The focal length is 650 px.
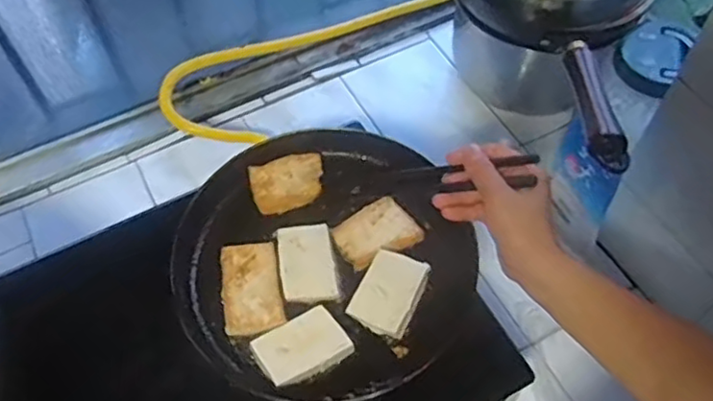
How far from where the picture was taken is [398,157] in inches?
26.73

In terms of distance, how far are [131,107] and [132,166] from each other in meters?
0.097

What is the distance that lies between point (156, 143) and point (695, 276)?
65.1 cm

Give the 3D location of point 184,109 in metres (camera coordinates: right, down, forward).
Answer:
(-0.227, -0.119, 0.862)

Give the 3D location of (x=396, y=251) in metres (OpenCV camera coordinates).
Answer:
(0.039, 0.051, 0.644)

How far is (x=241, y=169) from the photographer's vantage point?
2.234 feet

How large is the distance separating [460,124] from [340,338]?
0.376 meters

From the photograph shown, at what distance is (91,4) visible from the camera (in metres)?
0.785

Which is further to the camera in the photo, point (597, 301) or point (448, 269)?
point (448, 269)

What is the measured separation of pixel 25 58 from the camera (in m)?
0.778

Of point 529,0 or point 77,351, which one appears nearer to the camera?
point 77,351

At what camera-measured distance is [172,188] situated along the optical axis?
2.675 ft

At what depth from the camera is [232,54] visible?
0.855 m

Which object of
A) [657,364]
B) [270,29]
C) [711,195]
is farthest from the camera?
[270,29]

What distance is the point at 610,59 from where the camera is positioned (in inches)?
28.03

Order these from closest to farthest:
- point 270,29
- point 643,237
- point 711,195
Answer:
point 711,195 < point 643,237 < point 270,29

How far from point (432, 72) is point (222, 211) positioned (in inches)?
16.19

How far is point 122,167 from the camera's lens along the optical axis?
33.24 inches

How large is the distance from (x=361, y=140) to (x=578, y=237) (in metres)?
0.282

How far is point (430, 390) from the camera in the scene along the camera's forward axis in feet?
2.052

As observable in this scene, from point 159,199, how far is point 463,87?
0.419m

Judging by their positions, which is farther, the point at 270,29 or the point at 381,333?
the point at 270,29

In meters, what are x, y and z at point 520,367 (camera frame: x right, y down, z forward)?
(0.155, 0.159, 0.620)
